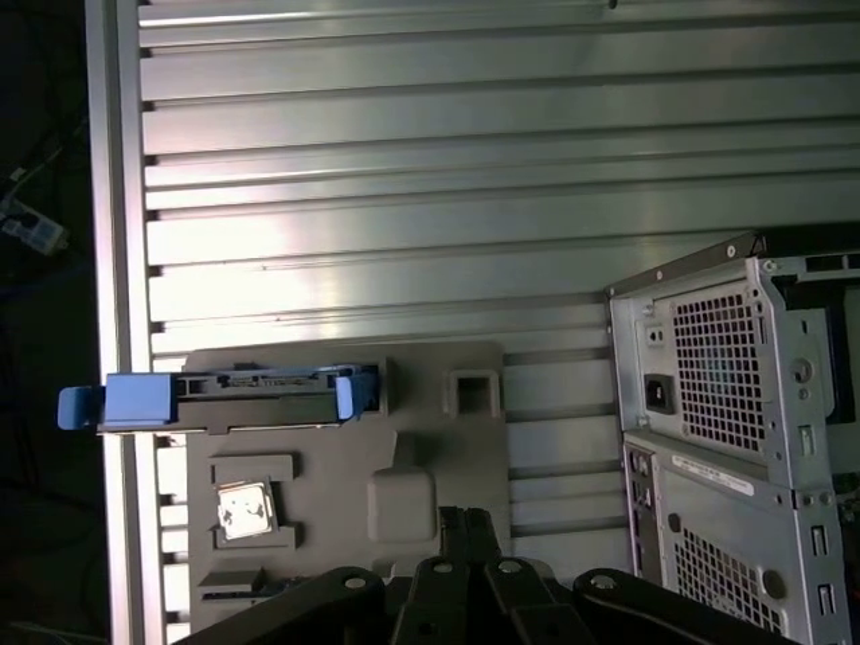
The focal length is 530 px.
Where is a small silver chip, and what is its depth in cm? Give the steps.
Location: (246, 516)
Edge pixels: (217, 514), (272, 504)
Span in the image = √((272 - 217)² + (514 - 504)²) = 56 px
Actual span ≈ 3.5 cm
Depth = focal length · actual span / span in the image = 530 · 3.5 / 56 = 33.1 cm
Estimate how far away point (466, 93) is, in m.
0.384
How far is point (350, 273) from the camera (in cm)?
37.5
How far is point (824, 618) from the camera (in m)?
0.198
